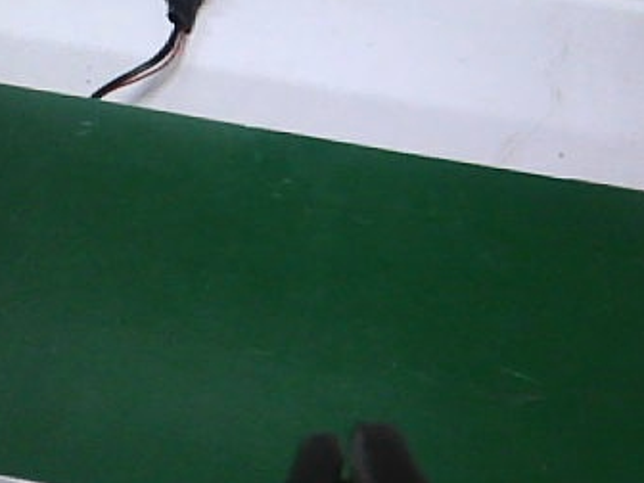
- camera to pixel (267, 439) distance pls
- Around 308 mm.
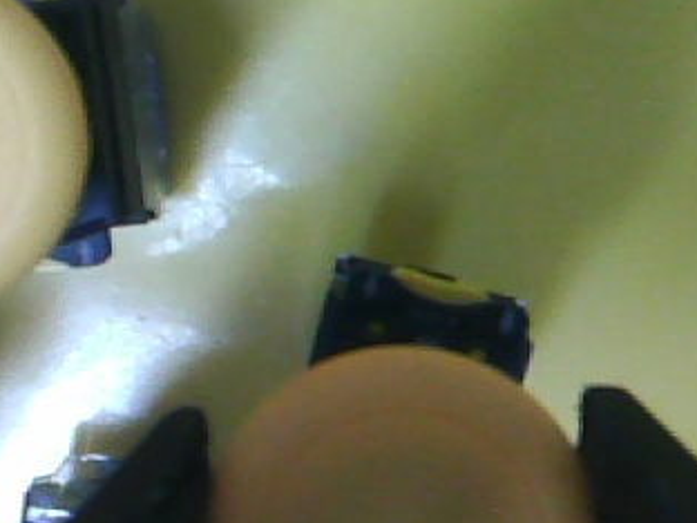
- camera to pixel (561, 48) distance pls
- Around 190 mm.
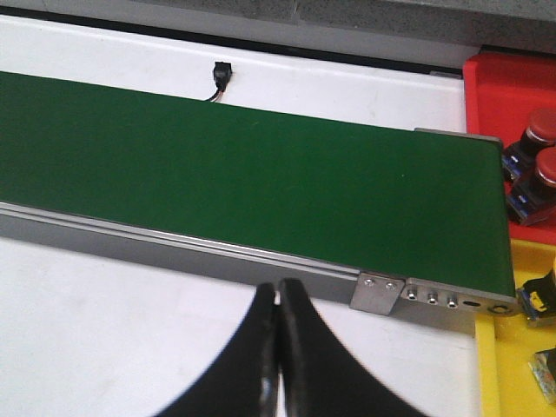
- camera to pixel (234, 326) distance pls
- Around 365 mm.
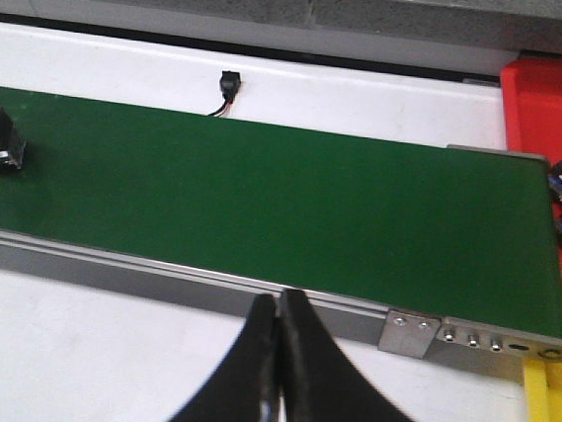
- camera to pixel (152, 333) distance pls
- Around 385 mm.
